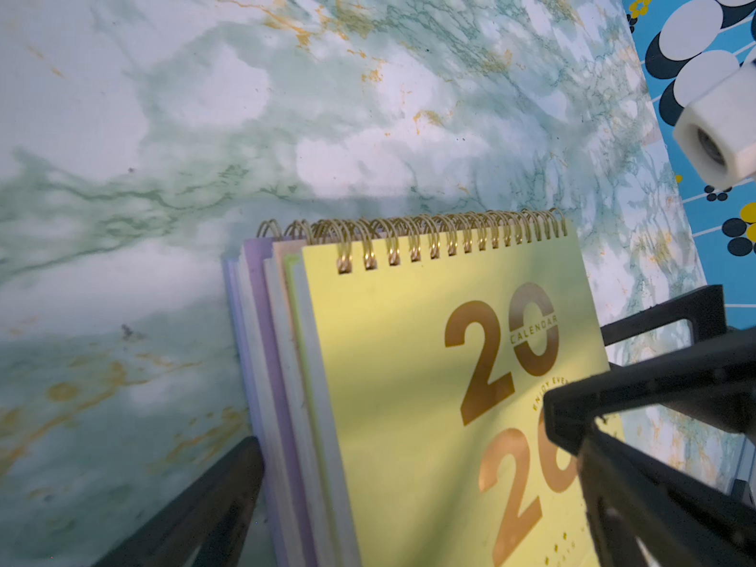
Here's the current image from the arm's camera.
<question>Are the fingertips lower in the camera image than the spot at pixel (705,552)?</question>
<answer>No.</answer>
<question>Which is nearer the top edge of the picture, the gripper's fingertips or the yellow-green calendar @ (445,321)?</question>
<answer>The yellow-green calendar @ (445,321) is nearer the top of the picture than the gripper's fingertips.</answer>
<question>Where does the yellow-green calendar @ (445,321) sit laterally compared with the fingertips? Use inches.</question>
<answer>Just about 0.4 in to the right.</answer>
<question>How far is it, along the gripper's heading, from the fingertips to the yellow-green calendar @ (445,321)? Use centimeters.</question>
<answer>Approximately 2.8 cm.</answer>
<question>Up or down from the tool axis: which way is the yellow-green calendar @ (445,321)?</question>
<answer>The gripper should go up.</answer>
